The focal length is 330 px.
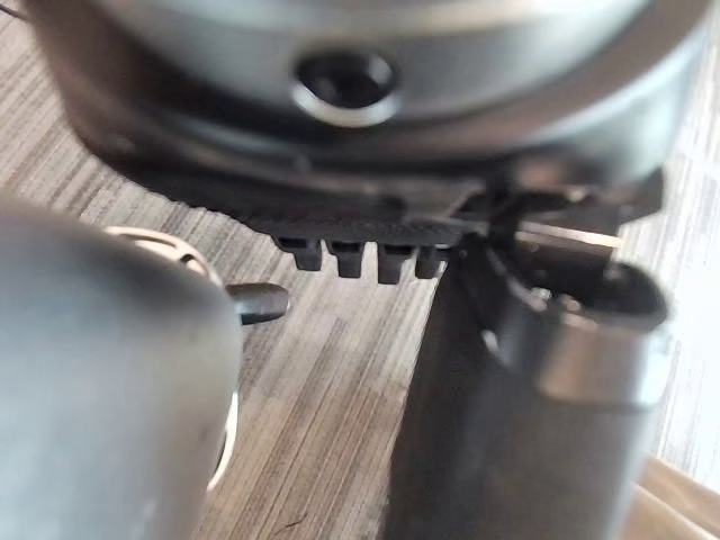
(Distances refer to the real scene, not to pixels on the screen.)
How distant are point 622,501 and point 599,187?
4.8 centimetres

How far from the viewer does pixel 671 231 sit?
2.586ft

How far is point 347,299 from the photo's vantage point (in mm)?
602

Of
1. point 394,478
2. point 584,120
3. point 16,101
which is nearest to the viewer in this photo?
point 584,120

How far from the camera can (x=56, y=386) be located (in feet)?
0.278

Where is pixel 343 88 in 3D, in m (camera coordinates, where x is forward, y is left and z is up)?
(0.048, 0.005, 0.029)

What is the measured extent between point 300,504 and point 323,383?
189 mm

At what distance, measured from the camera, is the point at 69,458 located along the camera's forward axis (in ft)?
0.271

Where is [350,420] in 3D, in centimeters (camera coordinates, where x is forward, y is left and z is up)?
(57.4, 4.2, -22.7)

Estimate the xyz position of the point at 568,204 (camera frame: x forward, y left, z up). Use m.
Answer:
(0.053, -0.031, 0.013)

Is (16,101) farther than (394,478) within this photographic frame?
Yes

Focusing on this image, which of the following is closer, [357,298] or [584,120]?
[584,120]

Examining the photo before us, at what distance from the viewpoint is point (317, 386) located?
569mm

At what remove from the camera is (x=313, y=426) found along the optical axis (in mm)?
559

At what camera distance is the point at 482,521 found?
0.052 meters

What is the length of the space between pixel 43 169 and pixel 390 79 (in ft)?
2.345

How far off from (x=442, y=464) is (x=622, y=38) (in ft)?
0.218

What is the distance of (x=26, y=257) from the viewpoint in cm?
9.3

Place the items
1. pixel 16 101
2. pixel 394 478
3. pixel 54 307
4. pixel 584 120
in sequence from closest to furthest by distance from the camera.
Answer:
1. pixel 584 120
2. pixel 394 478
3. pixel 54 307
4. pixel 16 101

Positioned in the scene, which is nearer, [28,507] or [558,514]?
[558,514]

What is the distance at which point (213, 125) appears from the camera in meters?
0.051

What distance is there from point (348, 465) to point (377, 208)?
0.590 metres

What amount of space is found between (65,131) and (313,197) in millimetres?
702
